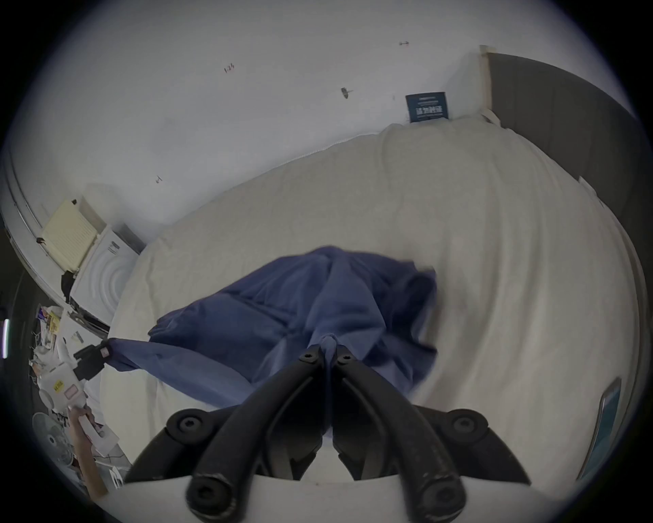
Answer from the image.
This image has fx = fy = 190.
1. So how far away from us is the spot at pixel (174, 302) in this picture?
The distance from the camera to the spot at pixel (174, 302) is 39.8 cm.
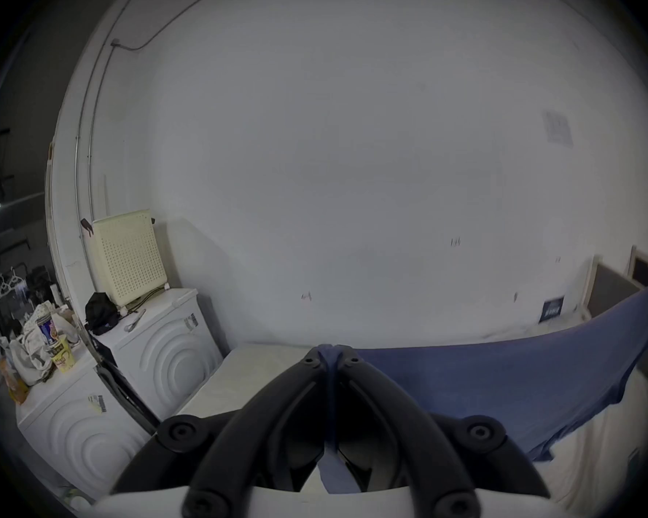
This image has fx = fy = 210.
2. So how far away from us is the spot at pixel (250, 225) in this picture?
The distance from the camera to the spot at pixel (250, 225) is 90.6 cm.
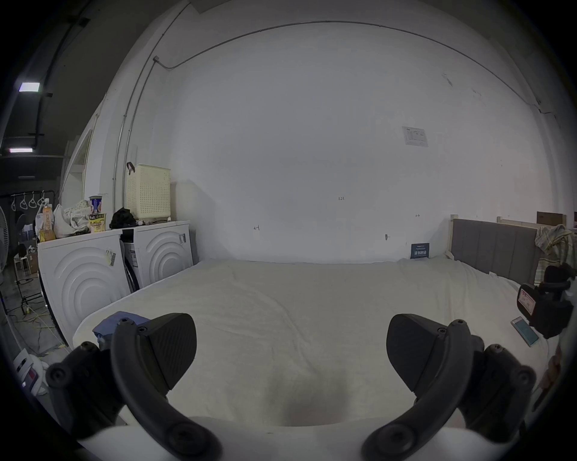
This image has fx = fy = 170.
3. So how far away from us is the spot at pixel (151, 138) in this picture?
The distance from the camera to the spot at pixel (151, 138) is 150.8 cm.
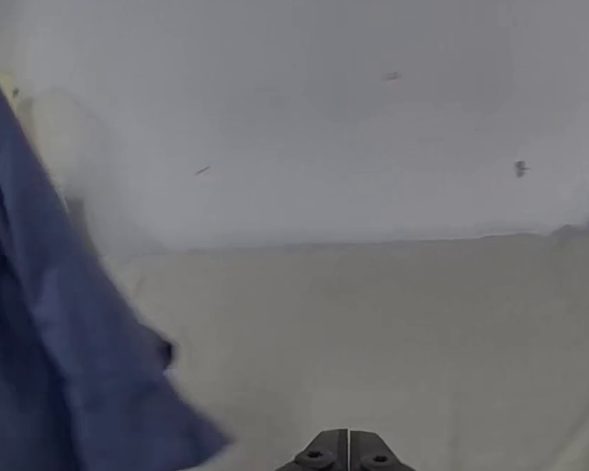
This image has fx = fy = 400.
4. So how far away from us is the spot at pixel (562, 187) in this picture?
The distance from the camera to the spot at pixel (562, 187) is 95.5 cm.
